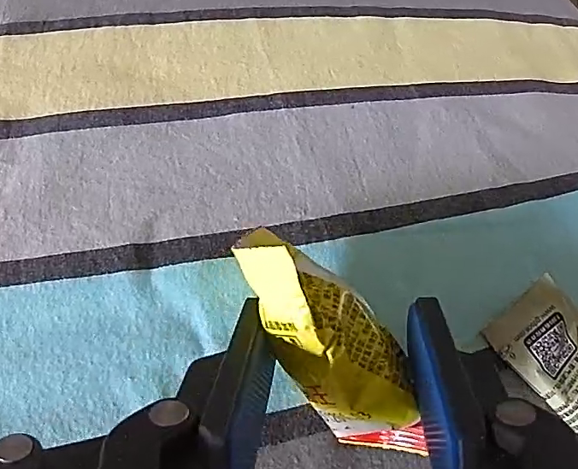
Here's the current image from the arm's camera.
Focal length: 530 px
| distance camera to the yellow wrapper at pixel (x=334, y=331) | 103 millimetres |
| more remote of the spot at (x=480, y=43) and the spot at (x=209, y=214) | the spot at (x=480, y=43) |
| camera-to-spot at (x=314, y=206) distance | 158 millimetres |
